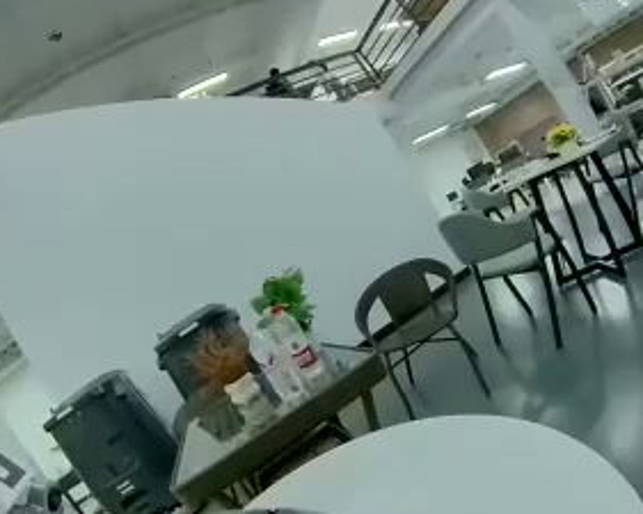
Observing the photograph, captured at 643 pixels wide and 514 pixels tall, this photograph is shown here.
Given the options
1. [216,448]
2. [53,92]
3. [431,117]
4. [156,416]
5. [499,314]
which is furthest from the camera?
[431,117]

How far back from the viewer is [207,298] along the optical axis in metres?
2.670

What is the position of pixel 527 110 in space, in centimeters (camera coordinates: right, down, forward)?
(386.1, -290.2, 624.7)

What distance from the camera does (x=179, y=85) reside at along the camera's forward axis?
21.238 ft

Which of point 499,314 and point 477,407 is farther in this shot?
point 499,314

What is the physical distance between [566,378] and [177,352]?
2044 millimetres

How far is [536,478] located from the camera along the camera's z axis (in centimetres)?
24.0

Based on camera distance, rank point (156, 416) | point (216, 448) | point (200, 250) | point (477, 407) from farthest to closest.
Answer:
point (200, 250)
point (156, 416)
point (477, 407)
point (216, 448)

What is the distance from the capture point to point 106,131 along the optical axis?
9.039 feet

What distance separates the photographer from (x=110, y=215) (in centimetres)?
260.2

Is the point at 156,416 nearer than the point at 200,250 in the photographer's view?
Yes

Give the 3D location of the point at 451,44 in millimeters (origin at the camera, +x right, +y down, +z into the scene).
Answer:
(1667, -2766, 4263)

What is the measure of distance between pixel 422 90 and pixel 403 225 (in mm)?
3240

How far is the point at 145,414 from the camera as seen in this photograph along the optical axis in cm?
186.5

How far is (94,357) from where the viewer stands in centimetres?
229.7

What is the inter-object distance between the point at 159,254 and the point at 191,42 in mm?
5026

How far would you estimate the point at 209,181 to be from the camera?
2905mm

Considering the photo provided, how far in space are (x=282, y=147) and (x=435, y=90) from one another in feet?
12.346

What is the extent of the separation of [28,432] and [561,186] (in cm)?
641.3

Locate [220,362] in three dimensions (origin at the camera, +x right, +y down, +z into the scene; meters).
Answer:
(-0.320, 0.327, 1.032)

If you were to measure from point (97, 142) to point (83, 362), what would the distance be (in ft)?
6.207

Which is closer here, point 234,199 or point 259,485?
point 259,485

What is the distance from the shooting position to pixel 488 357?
1.794 metres
